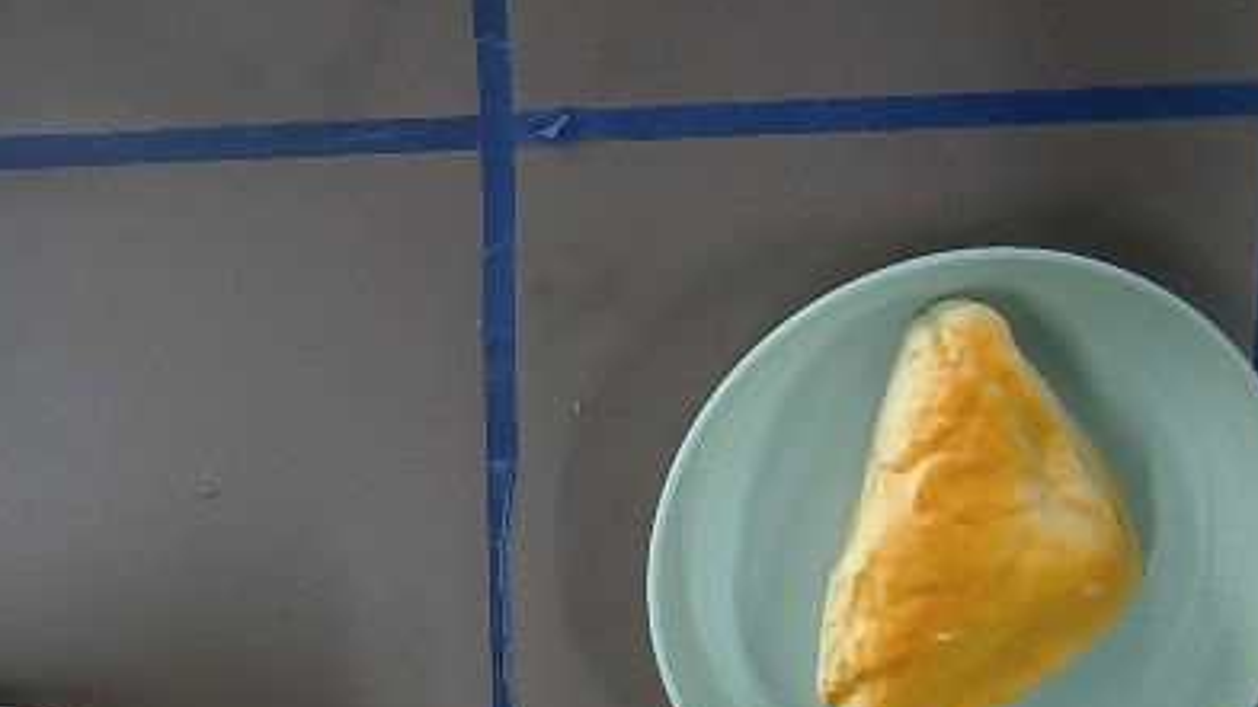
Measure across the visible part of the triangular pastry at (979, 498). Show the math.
Actual size: about 8.7 cm
Edge pixels: (828, 599), (1081, 431)
Size in pixels = sqrt((1081 - 828)^2 + (599 - 431)^2) = 304 px
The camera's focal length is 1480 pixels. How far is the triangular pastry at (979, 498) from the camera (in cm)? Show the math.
Distance = focal length * actual size / size in pixels = 1480 * 8.7 / 304 = 42.4 cm
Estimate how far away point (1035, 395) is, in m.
0.423
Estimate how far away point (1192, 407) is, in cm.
44.1
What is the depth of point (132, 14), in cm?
43.7
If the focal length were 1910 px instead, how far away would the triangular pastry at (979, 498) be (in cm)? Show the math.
Distance = focal length * actual size / size in pixels = 1910 * 8.7 / 304 = 54.7 cm
